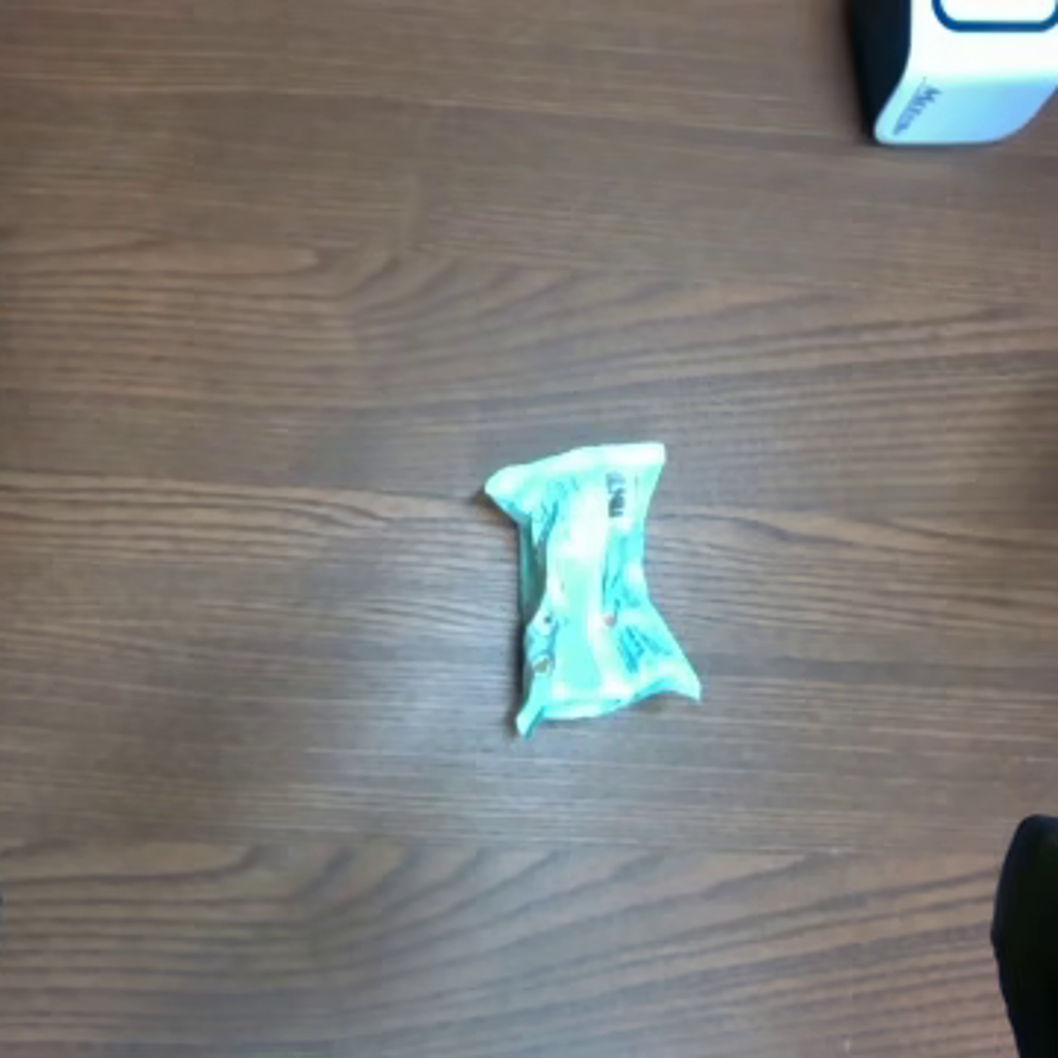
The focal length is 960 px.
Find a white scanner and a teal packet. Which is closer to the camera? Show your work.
White scanner: pixel (962, 60), depth: about 46.9 cm
Teal packet: pixel (603, 659), depth: about 42.4 cm
Comparison: 42.4 < 46.9
Closer to the camera: teal packet
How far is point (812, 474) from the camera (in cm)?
47.9
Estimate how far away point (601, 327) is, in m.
0.482
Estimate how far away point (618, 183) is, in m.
0.501
